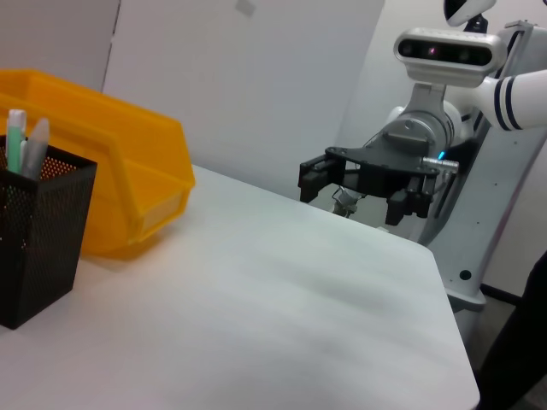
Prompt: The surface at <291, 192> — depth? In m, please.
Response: approximately 0.904 m

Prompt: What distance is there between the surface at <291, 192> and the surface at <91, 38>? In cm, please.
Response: approximately 39.7 cm

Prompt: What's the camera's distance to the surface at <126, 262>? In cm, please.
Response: approximately 49.2 cm

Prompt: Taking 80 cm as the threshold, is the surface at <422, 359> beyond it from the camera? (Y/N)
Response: N

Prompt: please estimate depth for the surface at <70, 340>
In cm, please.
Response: approximately 36.7 cm

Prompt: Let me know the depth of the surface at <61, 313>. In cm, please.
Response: approximately 39.2 cm

